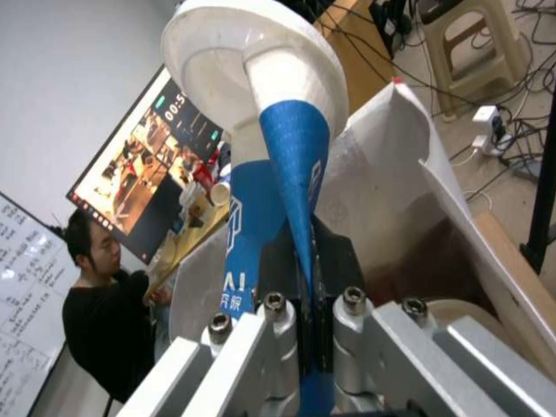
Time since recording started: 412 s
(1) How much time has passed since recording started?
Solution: 412 s
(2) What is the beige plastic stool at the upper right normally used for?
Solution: It is normally used for sitting on.
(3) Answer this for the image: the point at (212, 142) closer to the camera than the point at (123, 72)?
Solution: Yes.
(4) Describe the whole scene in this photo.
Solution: A gripper holds a squashed blue and white paper cup above a pale container in a tilted view of a cluttered room. On the left, a person in black is at a table near a large screen and a whiteboard with writing. On the right, a beige stool stands on the floor among tangled cables.
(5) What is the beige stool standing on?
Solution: The floor
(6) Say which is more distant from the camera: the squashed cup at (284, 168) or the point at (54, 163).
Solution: Ranking the squashed cup at (284, 168) and the point at (54, 163) by depth, the farther comes out as the point at (54, 163).
